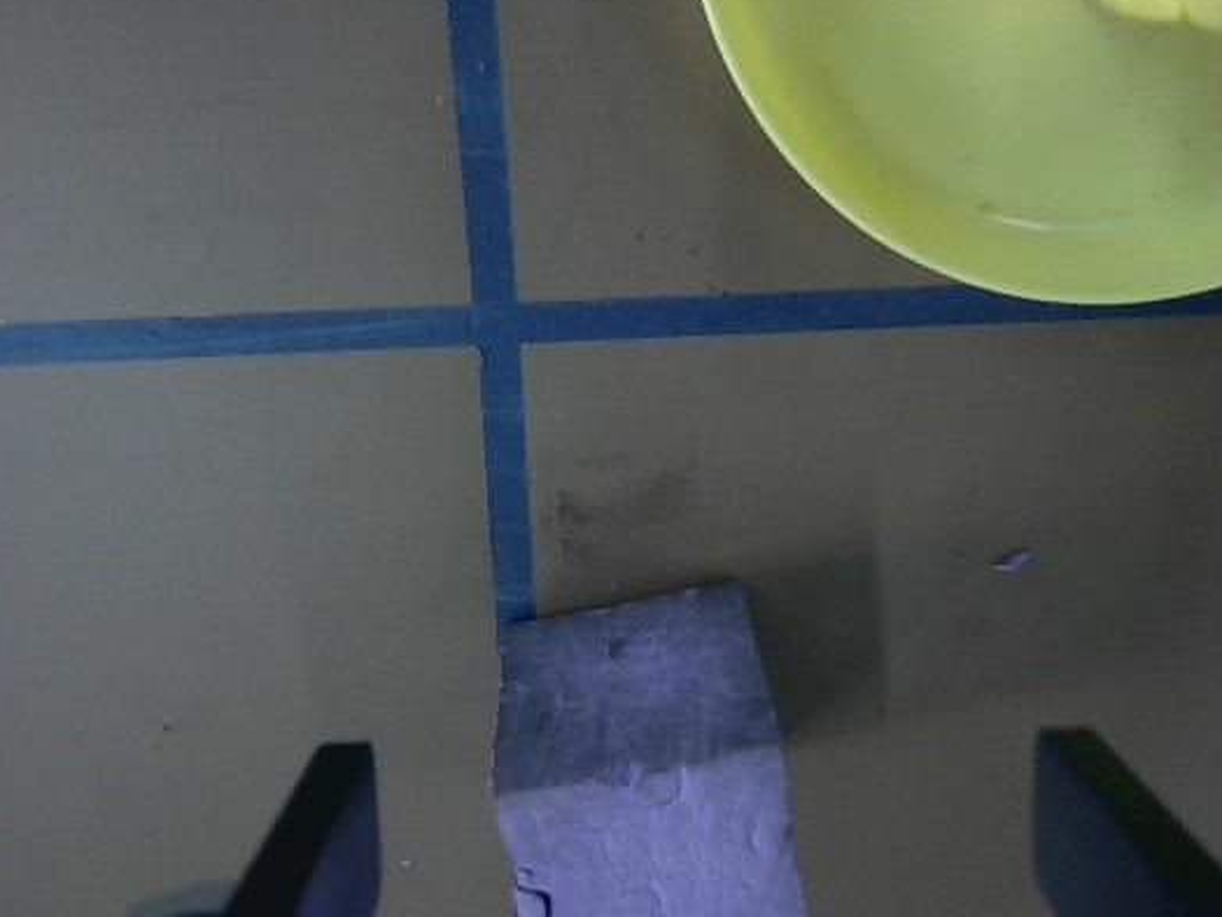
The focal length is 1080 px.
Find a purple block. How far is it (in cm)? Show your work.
Pixel: (649, 754)
Opposite edges: (495, 790), (781, 747)
Size in pixels = √((781 - 495)² + (790 - 747)²) = 289 px
Physical size ≈ 5.9 cm
Depth = focal length · physical size / size in pixels = 1080 · 5.9 / 289 = 22.0 cm
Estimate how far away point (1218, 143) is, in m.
0.23
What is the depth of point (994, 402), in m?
0.26
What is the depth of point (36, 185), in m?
0.23
